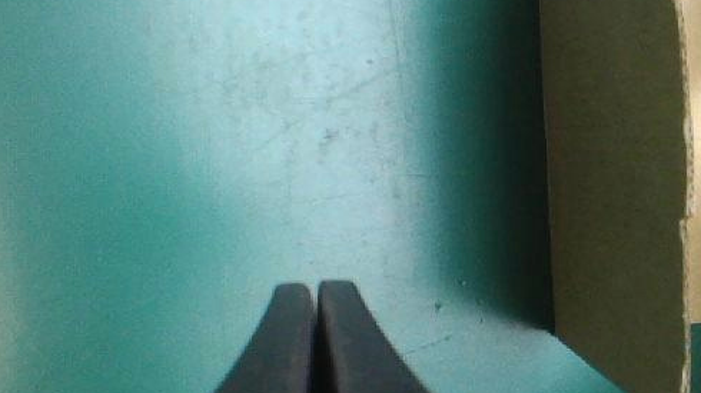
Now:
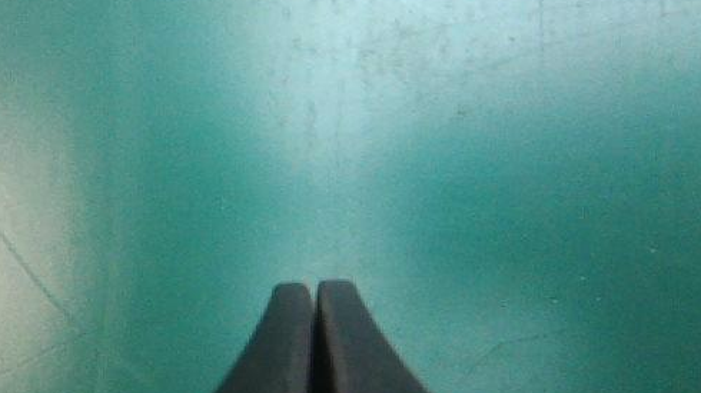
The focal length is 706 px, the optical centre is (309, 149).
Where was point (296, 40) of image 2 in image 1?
[158, 83]
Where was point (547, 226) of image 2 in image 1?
[424, 237]
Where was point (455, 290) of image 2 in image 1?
hidden
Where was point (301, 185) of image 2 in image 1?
[178, 225]
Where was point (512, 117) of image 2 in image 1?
[379, 136]
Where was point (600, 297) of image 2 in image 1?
[483, 300]
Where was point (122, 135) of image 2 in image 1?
out of view
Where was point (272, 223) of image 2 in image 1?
[153, 266]
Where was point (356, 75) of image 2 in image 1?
[222, 110]
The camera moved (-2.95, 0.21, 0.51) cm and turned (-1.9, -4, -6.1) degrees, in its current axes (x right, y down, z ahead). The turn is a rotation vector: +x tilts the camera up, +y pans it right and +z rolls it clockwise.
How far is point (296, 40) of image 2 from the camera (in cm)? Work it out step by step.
Match in image 1: (158, 83)
Lens distortion: small
Without the rotation = (158, 83) rotated by (1.9, 4, 6.1) degrees = (217, 47)
Disparity in x = 217 - 296 = -79 px
Pixels from centre = 217 - 309 = -92 px
Depth = (focal length × move right - pixels from centre × move ahead) / disparity = (706 × (-2.95) - (-92) × 0.51) / (-79) = (-2082.7 - (-46.92)) / (-79) = -2035.78 / (-79) = 25.8 cm
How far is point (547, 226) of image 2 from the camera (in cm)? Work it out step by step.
Match in image 1: (424, 237)
Lens distortion: small
Without the rotation = (424, 237) rotated by (1.9, 4, 6.1) degrees = (466, 229)
Disparity in x = 466 - 547 = -81 px
Pixels from centre = 466 - 309 = 157 px
Depth = (focal length × move right - pixels from centre × move ahead) / disparity = (706 × (-2.95) - 157 × 0.51) / (-81) = (-2082.7 - 80.07) / (-81) = -2162.77 / (-81) = 26.7 cm
